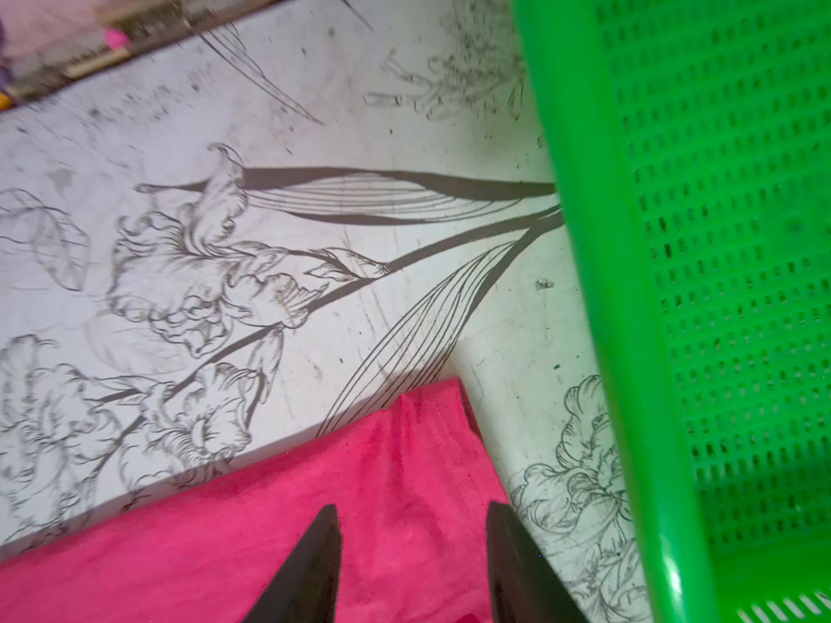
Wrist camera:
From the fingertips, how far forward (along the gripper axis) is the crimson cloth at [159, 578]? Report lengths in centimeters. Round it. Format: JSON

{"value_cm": 6}

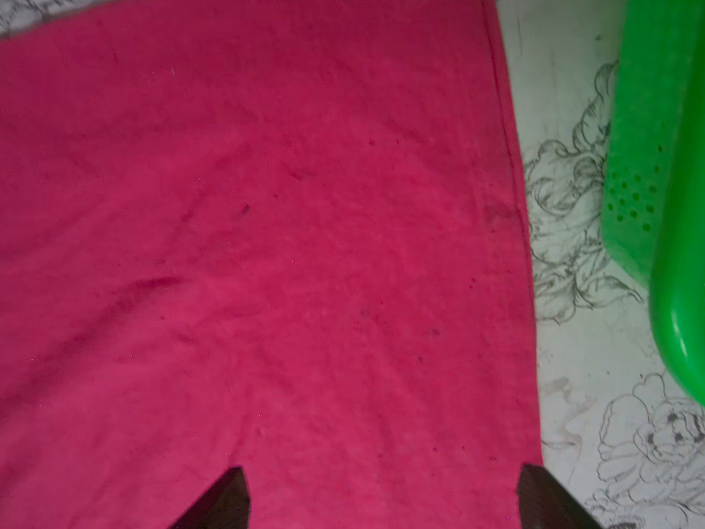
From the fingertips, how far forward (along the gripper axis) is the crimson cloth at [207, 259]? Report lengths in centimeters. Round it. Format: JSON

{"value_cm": 12}

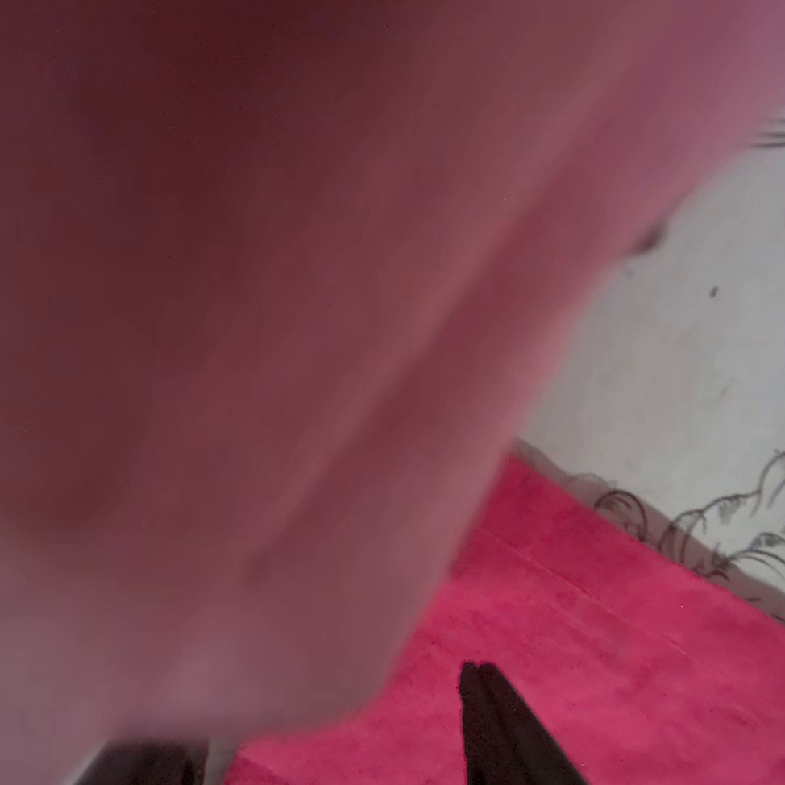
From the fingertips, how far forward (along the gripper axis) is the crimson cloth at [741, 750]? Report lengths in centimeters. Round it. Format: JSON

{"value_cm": 2}

